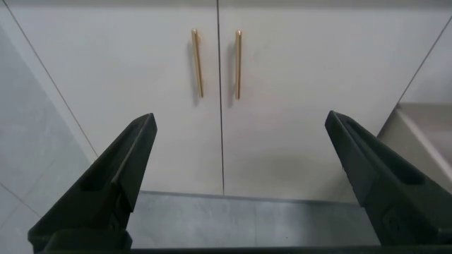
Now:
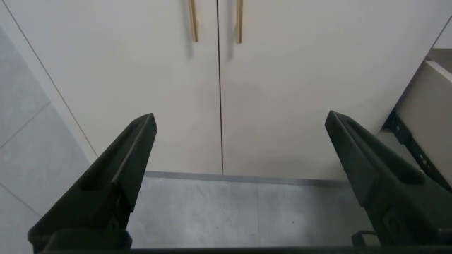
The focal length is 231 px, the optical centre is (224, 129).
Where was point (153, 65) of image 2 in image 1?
[164, 110]
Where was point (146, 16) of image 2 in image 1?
[160, 74]
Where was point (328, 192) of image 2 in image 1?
[320, 209]
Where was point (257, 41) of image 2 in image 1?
[254, 94]
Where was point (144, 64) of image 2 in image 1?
[156, 109]
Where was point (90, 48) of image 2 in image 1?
[110, 96]
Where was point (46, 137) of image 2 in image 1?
[69, 167]
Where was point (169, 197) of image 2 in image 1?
[174, 213]
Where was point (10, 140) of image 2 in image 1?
[42, 173]
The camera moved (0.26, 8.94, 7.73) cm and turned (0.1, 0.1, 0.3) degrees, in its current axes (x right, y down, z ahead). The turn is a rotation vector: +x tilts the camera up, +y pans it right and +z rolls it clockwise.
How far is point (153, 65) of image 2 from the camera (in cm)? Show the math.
Same point in image 1: (164, 110)
Lens distortion: small
Without the rotation = (164, 110) rotated by (-0.1, -0.1, -0.3) degrees = (163, 111)
Parallax in y = 111 − 65 = 46 px
Pixels from centre = 111 − 129 = -18 px
Depth = (focal length × move down − pixels from centre × move ahead) ÷ parallax = (231 × 8.94 − (-18) × 7.73) ÷ 46 = (2065.14 − (-139.14)) ÷ 46 = 2204.28 ÷ 46 = 47.9 cm
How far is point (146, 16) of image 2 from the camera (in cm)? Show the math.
Same point in image 1: (160, 74)
Lens distortion: small
Without the rotation = (160, 74) rotated by (-0.1, -0.1, -0.3) degrees = (159, 75)
Parallax in y = 75 − 16 = 59 px
Pixels from centre = 75 − 129 = -54 px
Depth = (focal length × move down − pixels from centre × move ahead) ÷ parallax = (231 × 8.94 − (-54) × 7.73) ÷ 59 = (2065.14 − (-417.42)) ÷ 59 = 2482.56 ÷ 59 = 42.1 cm
